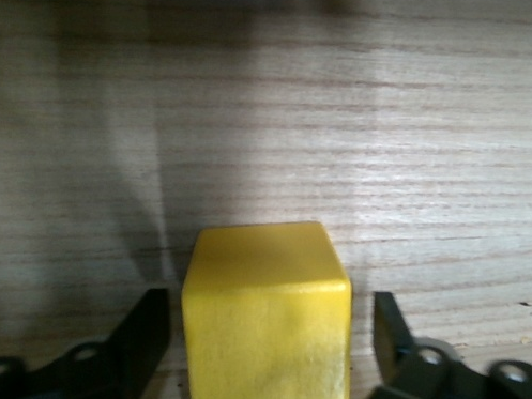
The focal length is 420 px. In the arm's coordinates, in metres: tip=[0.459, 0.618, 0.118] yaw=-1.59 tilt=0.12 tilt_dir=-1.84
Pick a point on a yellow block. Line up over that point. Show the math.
Yellow block: pixel (267, 293)
Going straight down, the gripper lands at: (274, 307)
Offset right in the image ≈ -0.005 m
Offset up in the image ≈ 0.029 m
Image right, in the arm's axes = (cos(yaw), sin(yaw)) = (cos(-1.59), sin(-1.59)) = (-0.019, -1.000)
Image up, in the arm's axes = (-sin(yaw), cos(yaw)) = (1.000, -0.019)
Move = offset right × image right + offset up × image up = -0.005 × (-0.019, -1.000) + 0.029 × (1.000, -0.019) = (0.029, 0.004) m
Target = tip + move = (0.459, 0.618) + (0.029, 0.004) = (0.488, 0.622) m
Length of the move = √(0.029² + 0.004²) = 0.029 m
Lined up already (within 0.02 m)? 0.029 ≥ 0.02, so no
